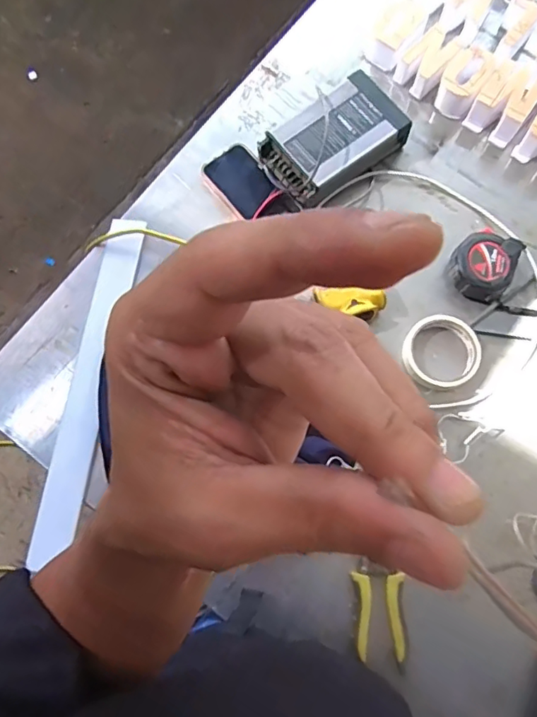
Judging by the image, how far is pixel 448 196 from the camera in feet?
2.43

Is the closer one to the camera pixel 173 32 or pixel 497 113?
pixel 497 113

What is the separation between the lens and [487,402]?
2.158ft

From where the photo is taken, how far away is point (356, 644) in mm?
574

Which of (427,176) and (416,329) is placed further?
(427,176)

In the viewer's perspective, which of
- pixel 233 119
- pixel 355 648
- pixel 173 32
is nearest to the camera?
pixel 355 648

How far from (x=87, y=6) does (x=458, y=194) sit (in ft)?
6.02

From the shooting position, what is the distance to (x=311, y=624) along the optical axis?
0.59 m

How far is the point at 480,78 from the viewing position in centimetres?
72.9

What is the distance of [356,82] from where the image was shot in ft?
2.41

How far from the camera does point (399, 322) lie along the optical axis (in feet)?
2.23

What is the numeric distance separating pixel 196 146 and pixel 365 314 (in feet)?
1.16

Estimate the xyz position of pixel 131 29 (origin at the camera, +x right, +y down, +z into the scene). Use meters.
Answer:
(-0.509, -1.219, 1.946)

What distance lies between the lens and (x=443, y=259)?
0.71 m

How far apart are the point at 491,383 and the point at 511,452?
3.45 inches

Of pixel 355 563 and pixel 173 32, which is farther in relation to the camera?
pixel 173 32

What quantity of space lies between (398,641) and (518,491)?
0.22 meters

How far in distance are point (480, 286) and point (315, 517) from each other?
616 millimetres

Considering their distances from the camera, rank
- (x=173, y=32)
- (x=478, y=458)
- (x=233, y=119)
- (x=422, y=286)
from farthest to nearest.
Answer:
(x=173, y=32) → (x=233, y=119) → (x=422, y=286) → (x=478, y=458)

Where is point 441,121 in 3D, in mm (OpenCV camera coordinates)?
(264, -360, 799)

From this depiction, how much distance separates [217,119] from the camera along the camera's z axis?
77.4cm

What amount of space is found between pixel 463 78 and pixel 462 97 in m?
0.02

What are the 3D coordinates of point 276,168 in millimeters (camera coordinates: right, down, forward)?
(11, -263, 729)
